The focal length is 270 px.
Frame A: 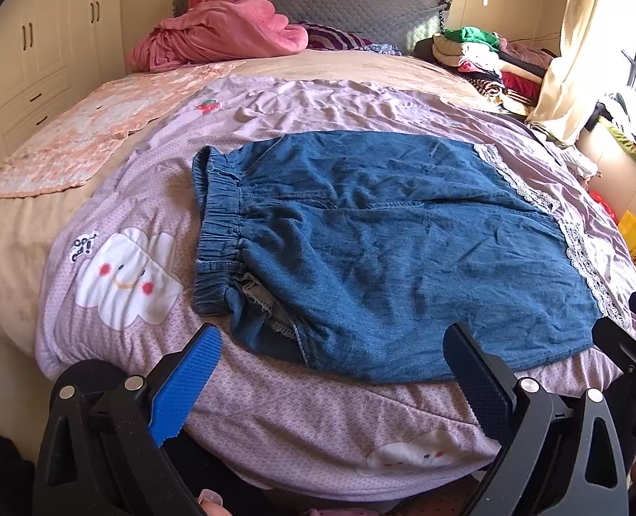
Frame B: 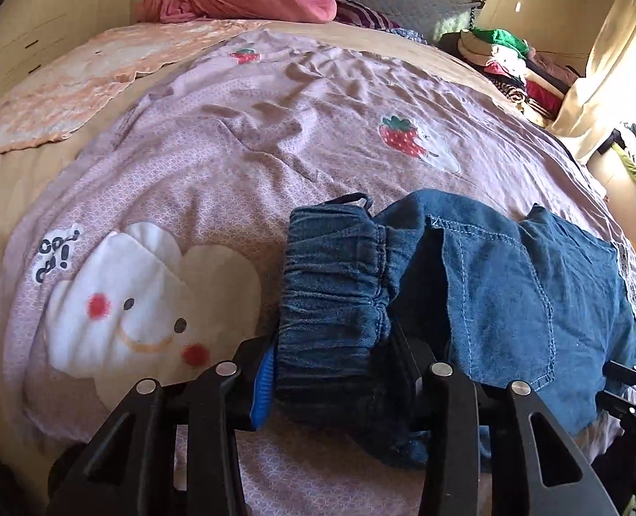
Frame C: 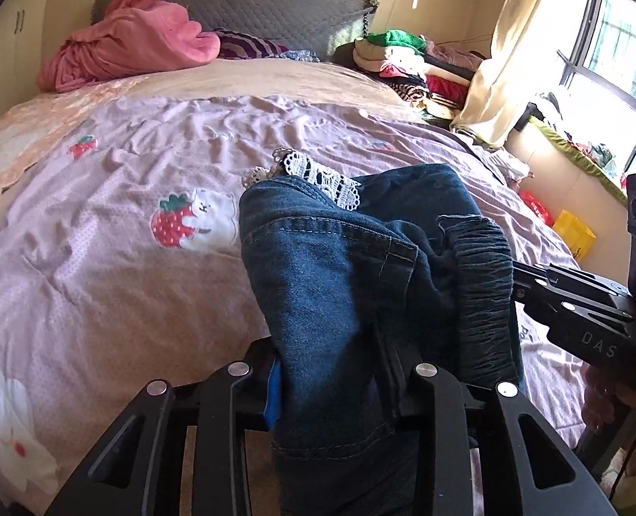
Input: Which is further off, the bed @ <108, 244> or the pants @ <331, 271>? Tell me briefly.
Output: Farther: the bed
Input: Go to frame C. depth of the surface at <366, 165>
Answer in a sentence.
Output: The surface at <366, 165> sits about 38.6 centimetres away.
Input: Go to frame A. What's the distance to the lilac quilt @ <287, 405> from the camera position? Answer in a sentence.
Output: It's about 17.8 centimetres away.
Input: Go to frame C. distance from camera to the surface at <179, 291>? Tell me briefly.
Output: Roughly 19.0 centimetres.
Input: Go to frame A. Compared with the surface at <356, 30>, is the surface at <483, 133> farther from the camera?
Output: Nope
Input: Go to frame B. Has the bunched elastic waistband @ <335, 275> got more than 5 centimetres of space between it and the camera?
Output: Yep
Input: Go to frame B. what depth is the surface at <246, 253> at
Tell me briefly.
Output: Approximately 13.7 centimetres.
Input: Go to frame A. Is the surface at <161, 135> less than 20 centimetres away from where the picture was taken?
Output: Nope
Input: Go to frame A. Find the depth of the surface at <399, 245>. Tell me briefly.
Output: Approximately 23.4 centimetres.
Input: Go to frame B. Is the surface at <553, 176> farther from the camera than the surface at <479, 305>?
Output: Yep
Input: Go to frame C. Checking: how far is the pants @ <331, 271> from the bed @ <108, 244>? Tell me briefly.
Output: Around 22.2 centimetres.
